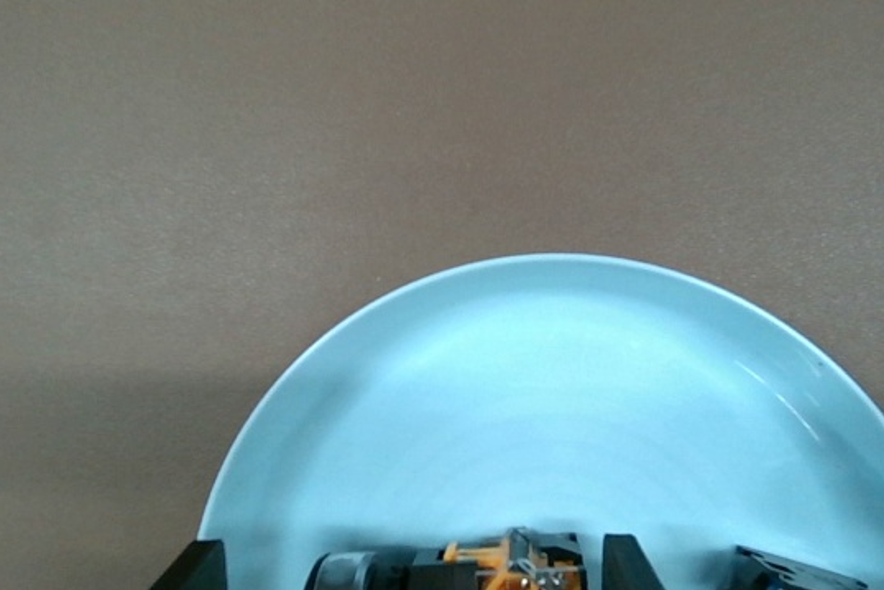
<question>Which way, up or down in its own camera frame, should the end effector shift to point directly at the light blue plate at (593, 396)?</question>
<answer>up</answer>
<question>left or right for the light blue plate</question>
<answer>right</answer>
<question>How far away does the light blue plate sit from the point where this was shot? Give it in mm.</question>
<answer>167 millimetres</answer>
